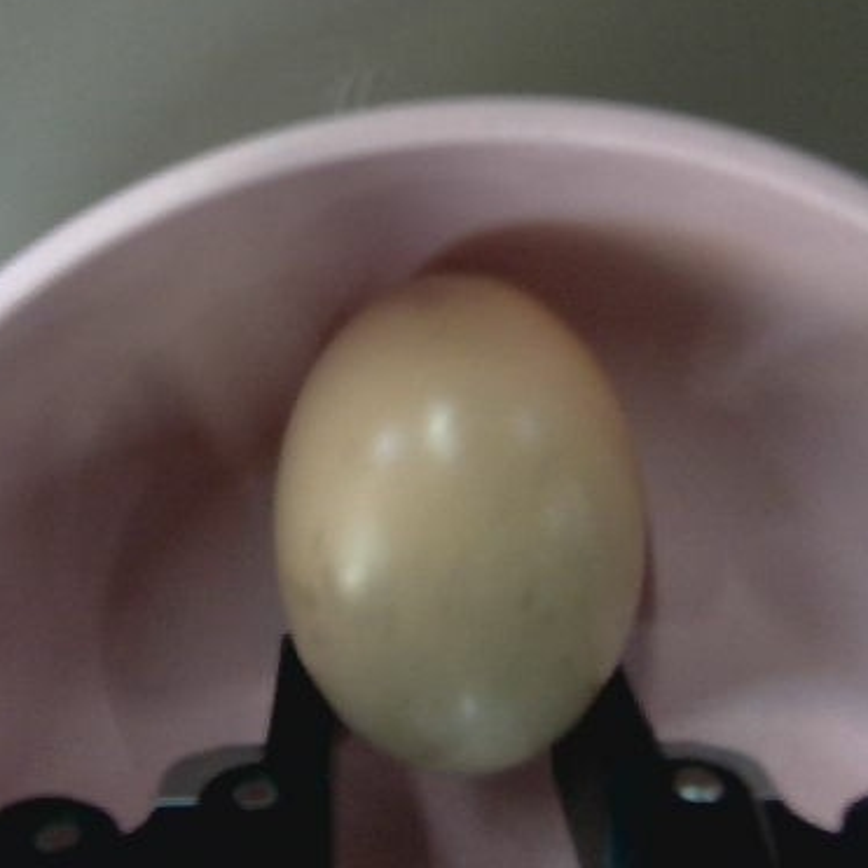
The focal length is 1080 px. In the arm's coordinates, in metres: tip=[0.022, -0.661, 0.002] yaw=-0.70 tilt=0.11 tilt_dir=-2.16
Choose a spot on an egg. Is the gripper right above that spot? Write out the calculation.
Egg: pixel (459, 504)
Going straight down, the gripper lands at: (443, 698)
Offset right in the image ~ -0.002 m
Offset up in the image ~ 0.049 m
Image right, in the arm's axes = (cos(yaw), sin(yaw)) = (cos(-0.70), sin(-0.70)) = (0.765, -0.644)
Image up, in the arm's axes = (-sin(yaw), cos(yaw)) = (0.644, 0.765)
Move = offset right * image right + offset up * image up = -0.002 * (0.765, -0.644) + 0.049 * (0.644, 0.765) = (0.030, 0.039) m
Goal = tip + move = (0.022, -0.661) + (0.030, 0.039) = (0.052, -0.622) m
Length of the move = sqrt(0.030**2 + 0.039**2) = 0.049 m
Lined up (within 0.02 m)? 0.049 >= 0.02, so no
